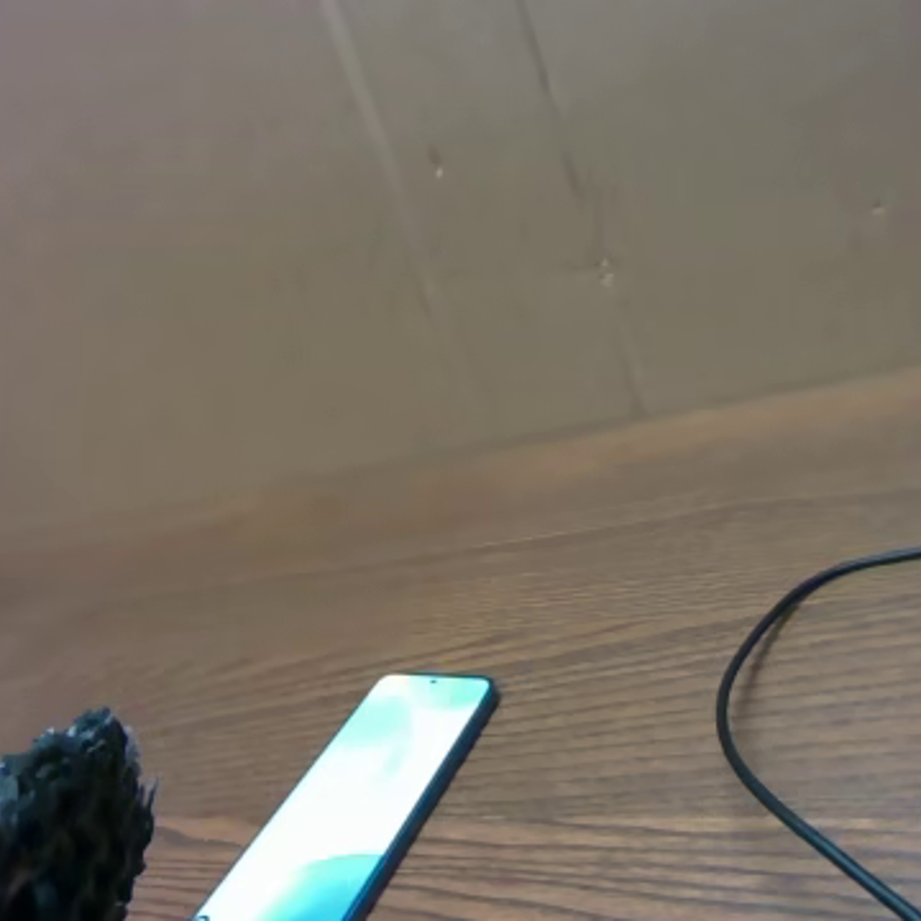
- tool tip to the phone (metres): 0.295
